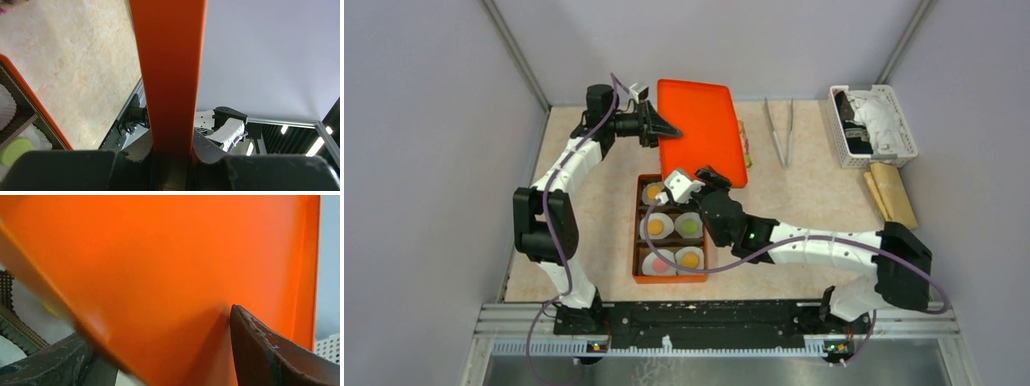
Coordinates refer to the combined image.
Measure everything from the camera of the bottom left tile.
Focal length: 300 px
Prompt: What is the distance that the fingertips are from the lid at <154, 225>? Roughly is fine.
Response: 5 centimetres

